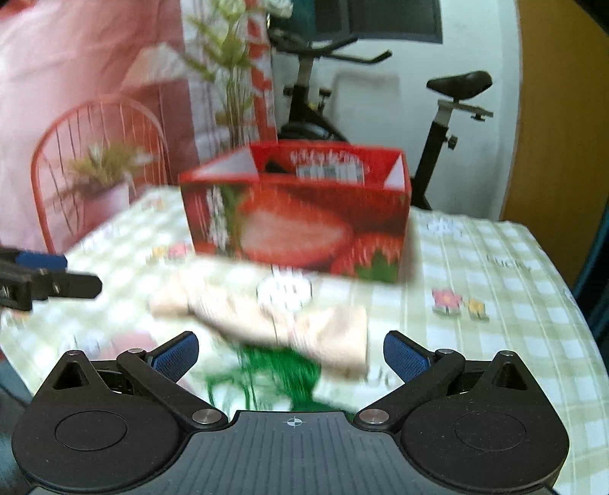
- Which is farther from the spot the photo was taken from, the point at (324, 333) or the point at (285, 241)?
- Farther: the point at (285, 241)
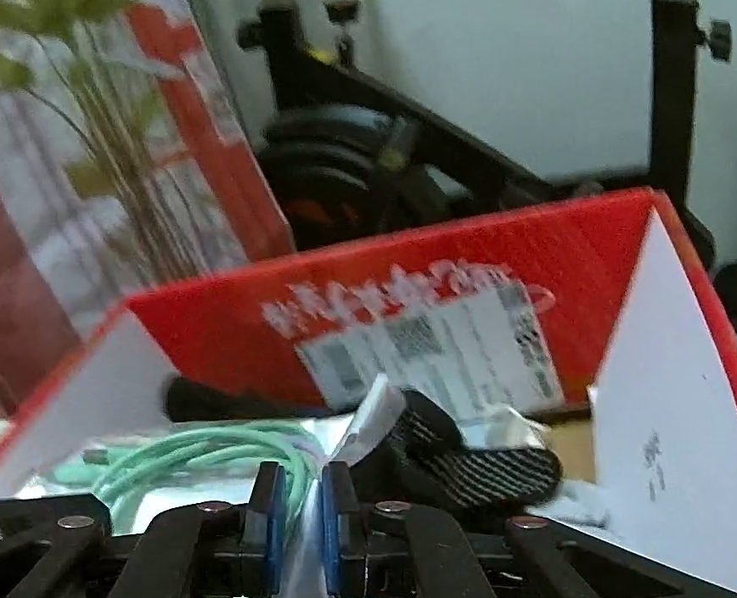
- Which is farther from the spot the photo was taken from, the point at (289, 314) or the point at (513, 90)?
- Farther: the point at (513, 90)
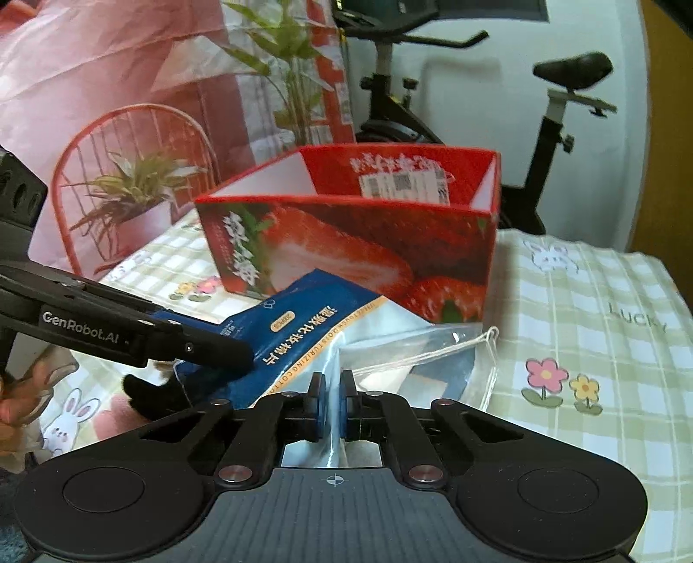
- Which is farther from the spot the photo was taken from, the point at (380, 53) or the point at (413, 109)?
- Farther: the point at (413, 109)
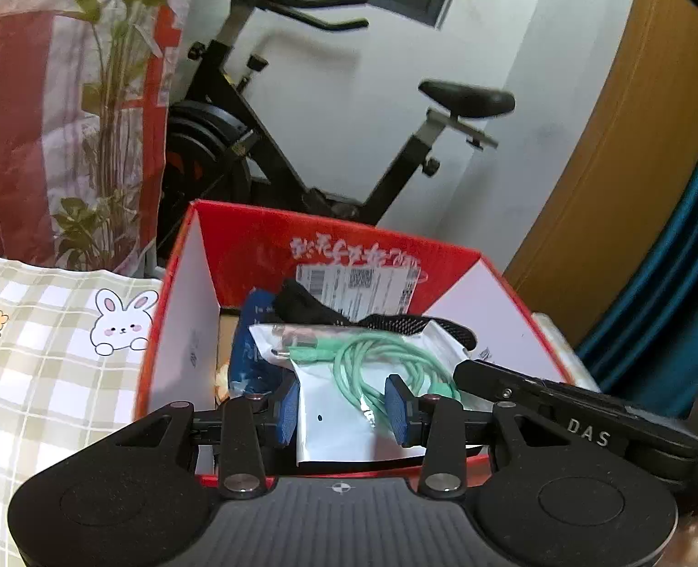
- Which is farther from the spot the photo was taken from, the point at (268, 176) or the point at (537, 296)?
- Farther: the point at (268, 176)
